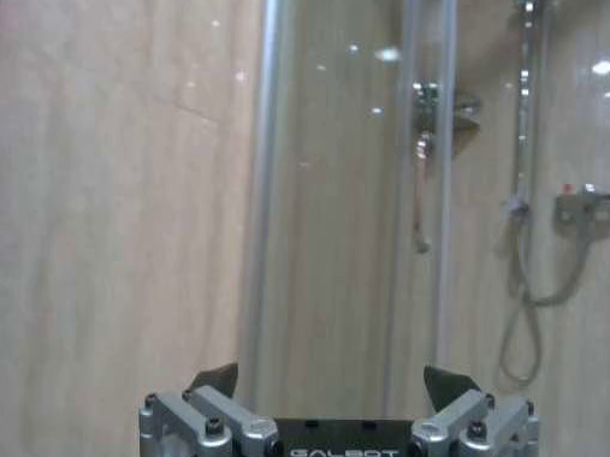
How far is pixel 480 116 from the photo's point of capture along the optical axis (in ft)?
4.669

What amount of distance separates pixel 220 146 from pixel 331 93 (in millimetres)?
256

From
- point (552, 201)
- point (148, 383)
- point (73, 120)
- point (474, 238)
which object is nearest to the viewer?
point (73, 120)

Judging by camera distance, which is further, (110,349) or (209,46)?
(209,46)

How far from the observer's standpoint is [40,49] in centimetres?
63.4

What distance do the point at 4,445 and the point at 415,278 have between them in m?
0.684

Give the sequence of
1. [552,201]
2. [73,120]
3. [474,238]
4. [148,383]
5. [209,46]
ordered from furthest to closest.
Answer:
[474,238] > [552,201] > [209,46] > [148,383] > [73,120]

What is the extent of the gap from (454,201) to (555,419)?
1.944ft

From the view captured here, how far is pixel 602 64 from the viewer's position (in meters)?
1.187

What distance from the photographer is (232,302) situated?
90.1 centimetres

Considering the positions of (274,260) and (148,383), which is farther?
(274,260)

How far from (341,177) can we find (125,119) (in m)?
0.411

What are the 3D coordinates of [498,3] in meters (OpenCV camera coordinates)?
(0.695, -0.606, 1.409)

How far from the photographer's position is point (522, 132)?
130.5cm

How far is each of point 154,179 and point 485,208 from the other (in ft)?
3.652

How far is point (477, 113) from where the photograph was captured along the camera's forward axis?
1434mm

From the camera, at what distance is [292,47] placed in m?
0.935

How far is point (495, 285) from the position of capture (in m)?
1.326

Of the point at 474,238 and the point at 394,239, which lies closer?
the point at 394,239

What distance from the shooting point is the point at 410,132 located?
68.8 cm

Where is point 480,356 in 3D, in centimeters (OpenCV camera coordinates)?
(60.6, 33.1, 132.7)

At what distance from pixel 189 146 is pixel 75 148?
0.213 meters

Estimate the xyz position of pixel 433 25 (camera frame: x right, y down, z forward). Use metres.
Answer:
(0.227, -0.267, 0.695)
